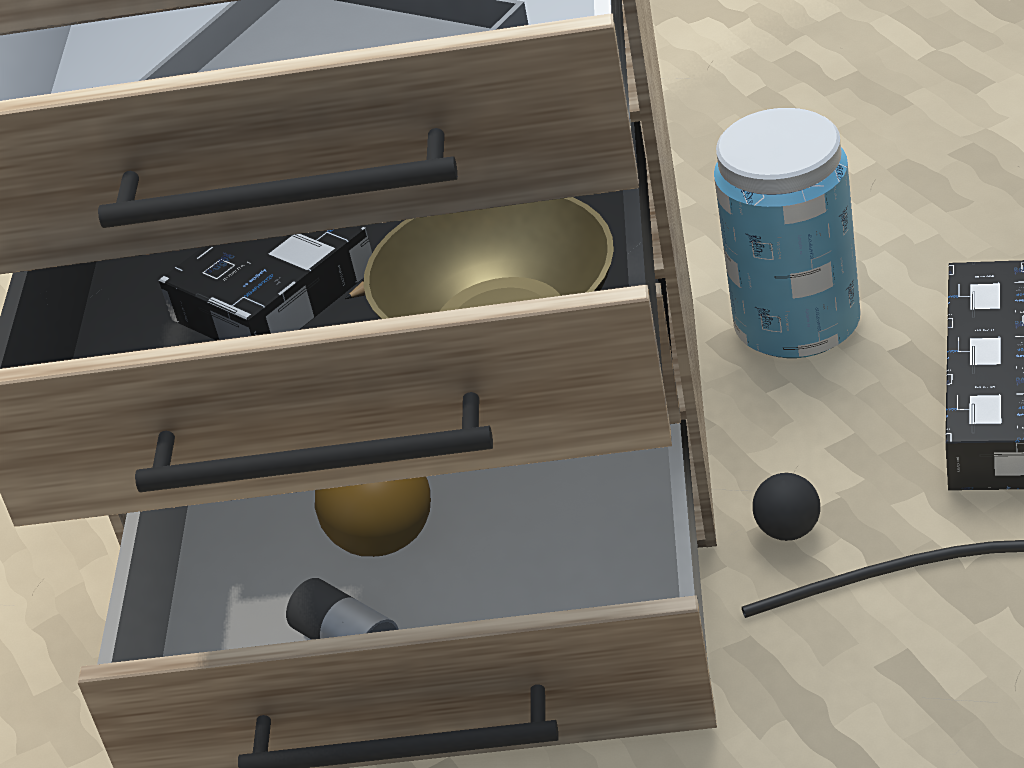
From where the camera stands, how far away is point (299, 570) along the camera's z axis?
1362mm

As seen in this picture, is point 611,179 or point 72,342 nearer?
point 611,179

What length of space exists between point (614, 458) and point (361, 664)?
273mm

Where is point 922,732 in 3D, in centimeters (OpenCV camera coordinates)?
(21.9, 18.6, 119.8)

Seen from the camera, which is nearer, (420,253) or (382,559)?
(420,253)

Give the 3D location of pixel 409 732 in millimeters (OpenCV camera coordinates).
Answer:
(-55, 189, 1216)

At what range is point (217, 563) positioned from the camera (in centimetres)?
137.9

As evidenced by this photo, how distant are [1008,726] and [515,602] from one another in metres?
0.292

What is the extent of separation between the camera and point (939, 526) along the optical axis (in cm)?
131.3

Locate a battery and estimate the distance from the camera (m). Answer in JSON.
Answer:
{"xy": [331, 612], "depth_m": 1.283}

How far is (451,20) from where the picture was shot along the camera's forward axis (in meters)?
1.225

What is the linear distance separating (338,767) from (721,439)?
1.091 ft

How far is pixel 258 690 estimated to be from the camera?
1195 mm

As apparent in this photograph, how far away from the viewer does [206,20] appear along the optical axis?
4.192ft

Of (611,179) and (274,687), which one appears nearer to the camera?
(611,179)

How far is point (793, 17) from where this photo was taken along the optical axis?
69.68 inches

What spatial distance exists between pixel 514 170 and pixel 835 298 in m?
0.404

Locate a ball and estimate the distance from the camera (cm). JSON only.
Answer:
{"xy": [786, 506], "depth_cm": 129.8}

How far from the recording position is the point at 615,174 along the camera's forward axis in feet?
3.536
